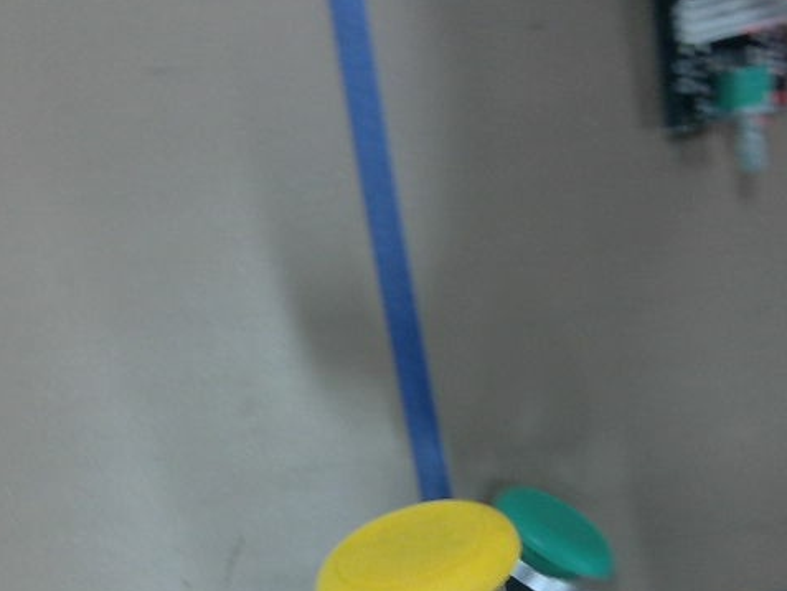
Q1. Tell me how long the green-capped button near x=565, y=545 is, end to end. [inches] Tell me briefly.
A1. It comes to about 1.5 inches.

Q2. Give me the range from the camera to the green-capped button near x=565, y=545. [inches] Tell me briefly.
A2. It's 8.5 inches away.

